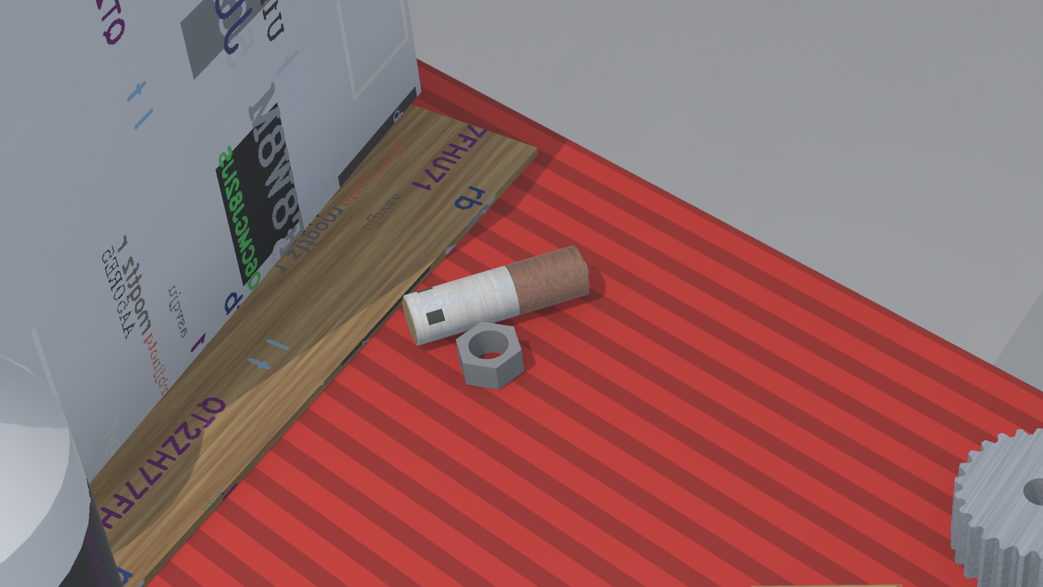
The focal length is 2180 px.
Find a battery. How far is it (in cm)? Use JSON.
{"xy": [495, 294], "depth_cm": 59.1}
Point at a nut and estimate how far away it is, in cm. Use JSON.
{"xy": [489, 343], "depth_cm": 59.1}
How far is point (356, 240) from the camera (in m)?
0.627
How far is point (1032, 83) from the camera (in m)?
1.838
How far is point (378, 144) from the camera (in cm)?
65.7
